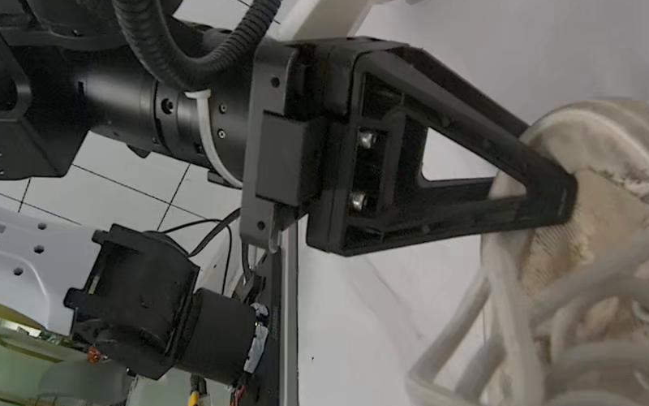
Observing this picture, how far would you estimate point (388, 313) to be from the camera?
319 mm

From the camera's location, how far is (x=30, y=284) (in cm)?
38.1

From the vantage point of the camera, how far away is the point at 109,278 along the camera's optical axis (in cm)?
39.7

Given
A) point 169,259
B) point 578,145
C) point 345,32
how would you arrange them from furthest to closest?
point 169,259, point 345,32, point 578,145

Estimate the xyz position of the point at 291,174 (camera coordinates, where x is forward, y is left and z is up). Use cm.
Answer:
(18.1, 1.1, 0.9)

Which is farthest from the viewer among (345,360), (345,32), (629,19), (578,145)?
(345,360)

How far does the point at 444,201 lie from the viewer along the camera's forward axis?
198 millimetres

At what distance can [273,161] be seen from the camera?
0.597 ft

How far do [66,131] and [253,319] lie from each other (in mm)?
241

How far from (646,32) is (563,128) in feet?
0.25

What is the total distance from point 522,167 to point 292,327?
1.027 feet

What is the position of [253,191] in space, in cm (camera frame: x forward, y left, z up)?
(18.9, 2.4, 0.4)

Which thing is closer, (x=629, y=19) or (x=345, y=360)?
(x=629, y=19)

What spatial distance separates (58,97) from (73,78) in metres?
0.01

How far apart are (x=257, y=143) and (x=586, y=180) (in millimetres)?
108

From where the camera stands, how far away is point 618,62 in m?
0.22

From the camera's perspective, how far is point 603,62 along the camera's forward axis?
22.9cm

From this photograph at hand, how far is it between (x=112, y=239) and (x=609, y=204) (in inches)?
13.63

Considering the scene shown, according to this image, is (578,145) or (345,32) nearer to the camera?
(578,145)

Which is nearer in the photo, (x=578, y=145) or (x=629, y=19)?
(x=578, y=145)

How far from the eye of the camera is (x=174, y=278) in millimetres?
417

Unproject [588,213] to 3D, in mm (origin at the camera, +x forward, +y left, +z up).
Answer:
(168, -83, -3)

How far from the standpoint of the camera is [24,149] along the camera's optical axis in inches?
9.74
